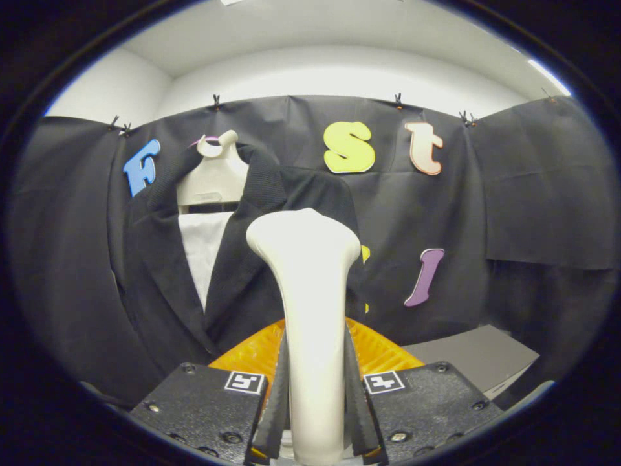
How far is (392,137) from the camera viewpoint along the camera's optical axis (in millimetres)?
703

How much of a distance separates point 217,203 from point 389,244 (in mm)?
589

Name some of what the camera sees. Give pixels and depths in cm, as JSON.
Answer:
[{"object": "white shirt", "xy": [202, 252], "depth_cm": 25.0}, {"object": "pale dress form", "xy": [213, 178], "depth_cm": 27.8}, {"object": "grey worktop", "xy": [475, 356], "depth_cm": 33.1}, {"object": "jacket", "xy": [237, 272], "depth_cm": 23.4}, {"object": "steamer", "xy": [314, 310], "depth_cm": 11.7}]

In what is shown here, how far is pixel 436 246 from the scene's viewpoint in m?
0.74

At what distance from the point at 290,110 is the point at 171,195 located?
0.66 meters

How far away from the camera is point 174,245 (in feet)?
0.80

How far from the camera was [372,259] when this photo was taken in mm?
685

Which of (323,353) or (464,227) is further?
(464,227)

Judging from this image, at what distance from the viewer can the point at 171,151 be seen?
0.69 m

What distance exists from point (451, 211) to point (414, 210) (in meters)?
0.20

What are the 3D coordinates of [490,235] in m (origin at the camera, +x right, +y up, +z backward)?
(0.767, -0.003, -0.667)

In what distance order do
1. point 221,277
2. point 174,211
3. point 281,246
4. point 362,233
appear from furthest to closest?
point 362,233 → point 174,211 → point 221,277 → point 281,246

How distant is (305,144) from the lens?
2.263ft

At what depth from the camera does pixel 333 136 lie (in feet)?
2.26

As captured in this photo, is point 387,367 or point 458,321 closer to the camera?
point 387,367

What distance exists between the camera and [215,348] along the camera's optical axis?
0.23 metres

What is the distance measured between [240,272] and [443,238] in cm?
80.3

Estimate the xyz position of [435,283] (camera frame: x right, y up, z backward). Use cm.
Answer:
(53.5, -24.3, -77.5)
